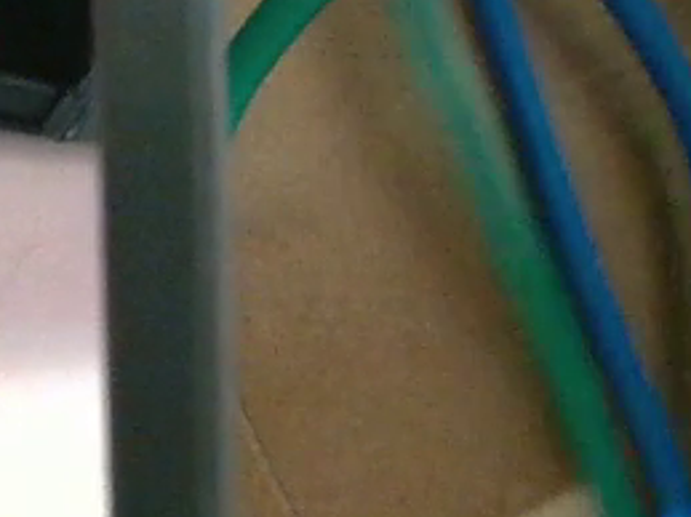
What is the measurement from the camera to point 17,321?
0.46m

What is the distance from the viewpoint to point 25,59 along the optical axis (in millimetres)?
440

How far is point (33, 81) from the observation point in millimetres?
412

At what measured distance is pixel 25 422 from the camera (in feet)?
1.50
